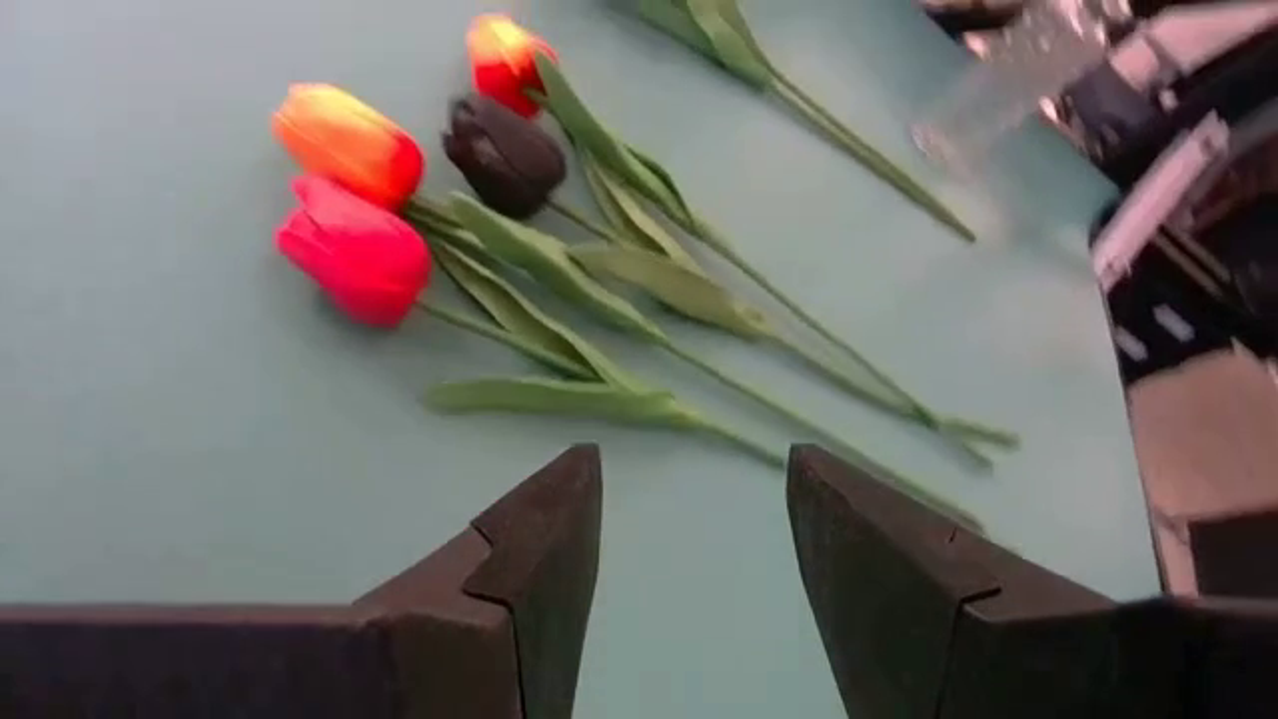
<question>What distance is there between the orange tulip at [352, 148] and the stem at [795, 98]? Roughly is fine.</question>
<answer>30 cm.</answer>
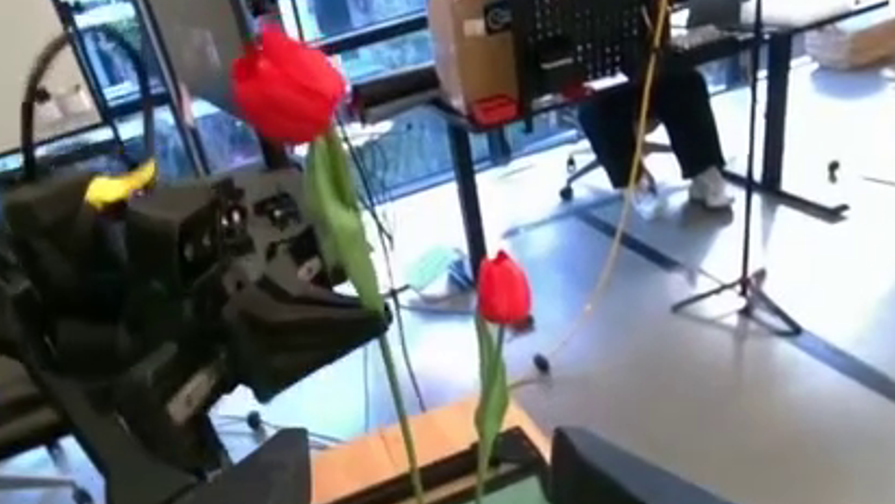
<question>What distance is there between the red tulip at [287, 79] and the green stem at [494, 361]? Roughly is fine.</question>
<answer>25 cm.</answer>
